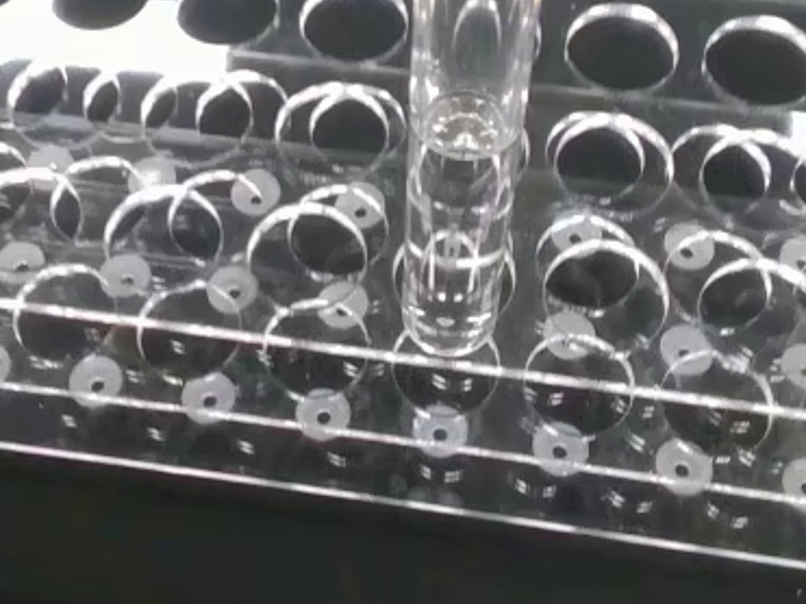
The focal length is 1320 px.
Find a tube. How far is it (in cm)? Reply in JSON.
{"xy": [472, 14], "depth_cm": 16.0}
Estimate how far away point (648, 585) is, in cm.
25.4
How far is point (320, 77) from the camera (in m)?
0.239
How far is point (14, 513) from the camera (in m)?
0.264
